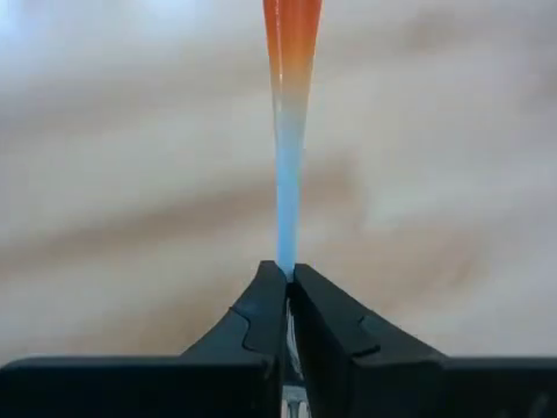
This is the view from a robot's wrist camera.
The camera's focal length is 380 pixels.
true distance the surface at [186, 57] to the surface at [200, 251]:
10.7 cm
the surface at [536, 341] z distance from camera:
19.0 cm
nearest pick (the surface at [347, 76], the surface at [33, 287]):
the surface at [33, 287]
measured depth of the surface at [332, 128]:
20.4 cm
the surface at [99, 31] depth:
19.9 cm
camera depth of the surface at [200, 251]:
17.7 cm
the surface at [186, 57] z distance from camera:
20.2 cm
